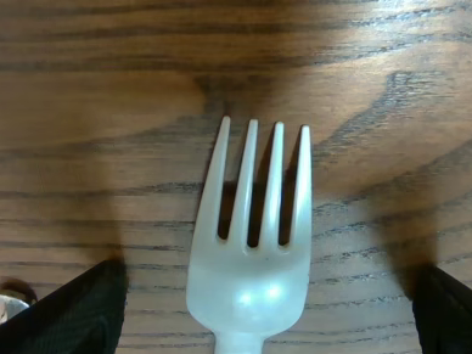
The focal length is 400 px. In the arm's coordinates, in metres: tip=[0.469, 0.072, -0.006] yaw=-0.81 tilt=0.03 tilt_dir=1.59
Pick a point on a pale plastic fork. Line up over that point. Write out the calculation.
Pale plastic fork: pixel (247, 286)
Where the gripper would land: (267, 279)
Error right in the image ≈ -0.004 m
Error up in the image ≈ 0.008 m
Image right, in the arm's axes = (cos(yaw), sin(yaw)) = (cos(-0.81), sin(-0.81)) = (0.689, -0.724)
Image up, in the arm's axes = (-sin(yaw), cos(yaw)) = (0.724, 0.689)
Move = error right × image right + error up × image up = -0.004 × (0.689, -0.724) + 0.008 × (0.724, 0.689) = (0.003, 0.008) m
Goal = tip + move = (0.469, 0.072) + (0.003, 0.008) = (0.472, 0.080) m
Distance to move = √(0.003² + 0.008²) = 0.009 m
Lined up already (within 0.02 m)? 0.009 < 0.02, so yes
